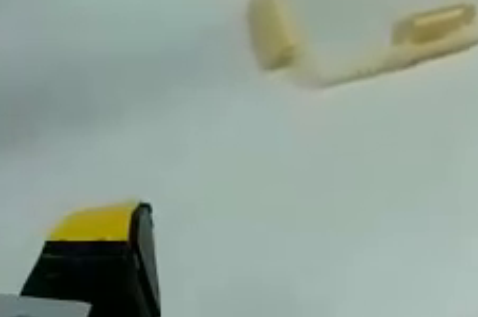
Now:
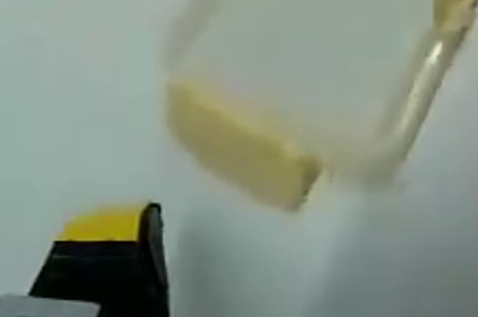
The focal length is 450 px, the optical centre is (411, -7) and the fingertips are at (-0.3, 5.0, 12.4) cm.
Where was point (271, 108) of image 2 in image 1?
[297, 26]
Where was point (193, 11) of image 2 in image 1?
out of view
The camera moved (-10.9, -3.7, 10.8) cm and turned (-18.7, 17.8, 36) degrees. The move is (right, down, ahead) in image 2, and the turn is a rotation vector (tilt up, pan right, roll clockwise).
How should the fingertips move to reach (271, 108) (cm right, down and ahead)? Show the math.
In image 1: (297, 26)
Lens distortion: large, but it has little effect on this depth
Without the rotation = (297, 26) rotated by (18.7, -17.8, -36) degrees = (140, -2)
Shift in x = 140 - 271 = -131 px
Pixels from centre = 140 - 411 = -271 px
Depth = (focal length * move right - pixels from centre * move ahead) / shift = (450 * (-10.9) - (-271) * 10.8) / (-131) = (-4905 - (-2926.8)) / (-131) = -1978.2 / (-131) = 15.1 cm
Right of the camera ≈ -4.9 cm
Down from the camera ≈ 4.0 cm
Offset = (right, down, depth) - fingertips = (-4.9, 4.0, 15.1) - (-0.3, 5.0, 12.4) = (-4.6, -1.0, 2.7) cm
If I closed now, would that point be between the fingertips? no
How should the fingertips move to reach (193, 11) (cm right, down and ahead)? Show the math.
In image 1: out of view, so can't triangulate
Depth by eye ≈ 18.0 cm
Right of the camera ≈ -9.5 cm
Down from the camera ≈ 0.8 cm
Offset = (right, down, depth) - fingertips = (-9.5, 0.8, 18.0) - (-0.3, 5.0, 12.4) = (-9.2, -4.2, 5.6) cm
If I closed now, would that point be between the fingertips? no
